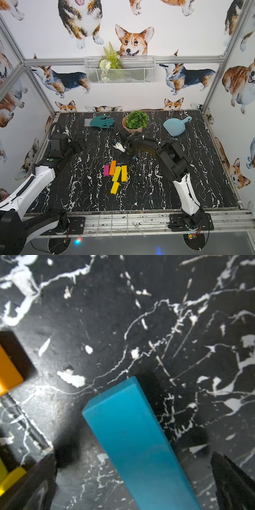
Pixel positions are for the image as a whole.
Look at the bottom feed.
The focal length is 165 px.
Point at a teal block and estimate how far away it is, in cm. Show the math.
Pixel: (136, 443)
Endpoints: (117, 470), (170, 444)
Size in the image = sqrt((170 - 117)^2 + (470 - 444)^2) = 59 px
Actual size ≈ 2.9 cm
Depth = focal length * actual size / size in the image = 165 * 2.9 / 59 = 8.1 cm
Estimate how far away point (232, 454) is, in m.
0.102
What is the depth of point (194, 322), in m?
0.085
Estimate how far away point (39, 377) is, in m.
0.088
